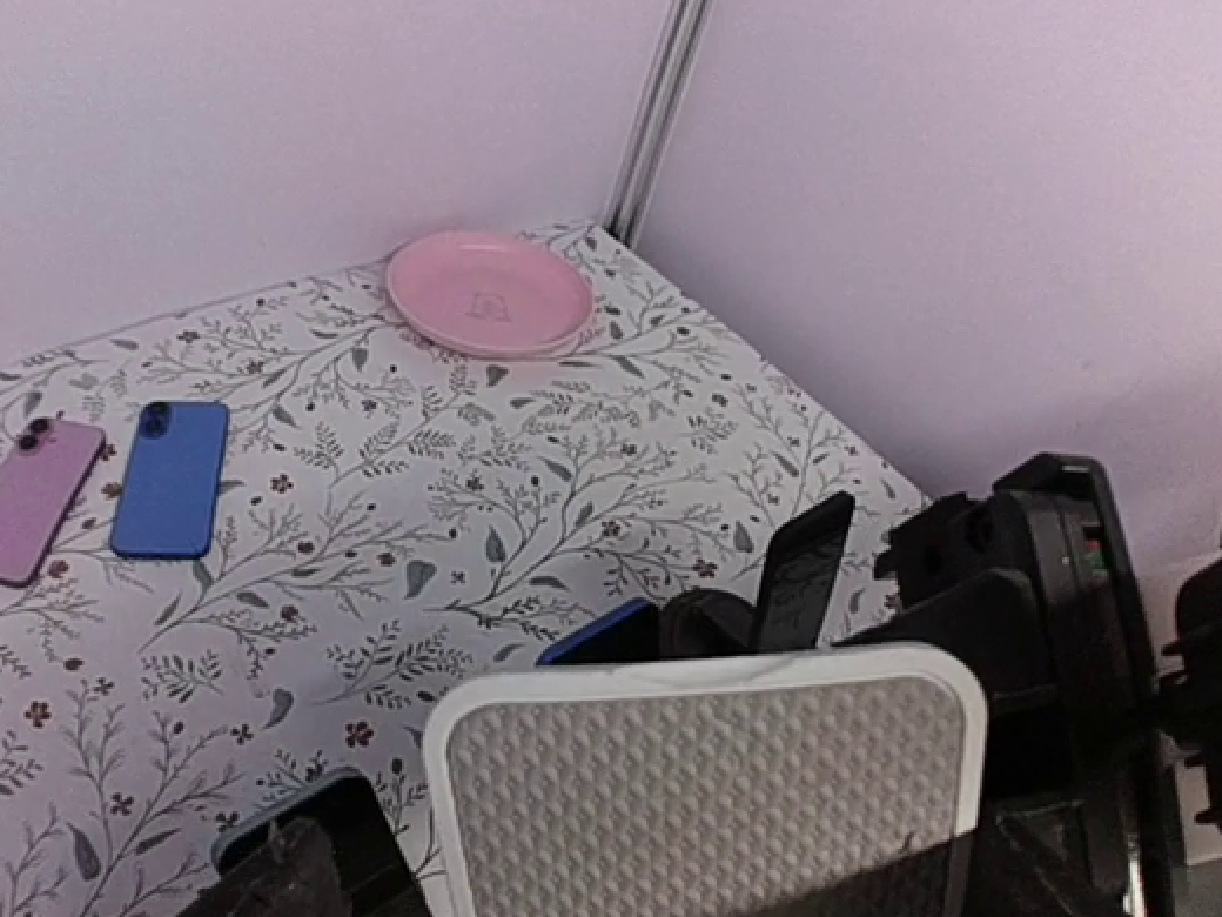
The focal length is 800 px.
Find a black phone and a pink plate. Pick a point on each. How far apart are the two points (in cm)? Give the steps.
Black phone: pixel (804, 553), depth ≈ 43.7 cm
Pink plate: pixel (485, 295), depth ≈ 74.8 cm
Offset across the image ≈ 32.3 cm
Depth offset = 74.8 - 43.7 = 31.1 cm
Distance = √(offset across the image² + depth offset²) = √(32.3² + 31.1²) = 44.8 cm
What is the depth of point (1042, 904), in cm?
7.2
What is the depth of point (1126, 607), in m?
0.119
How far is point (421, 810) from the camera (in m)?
0.402
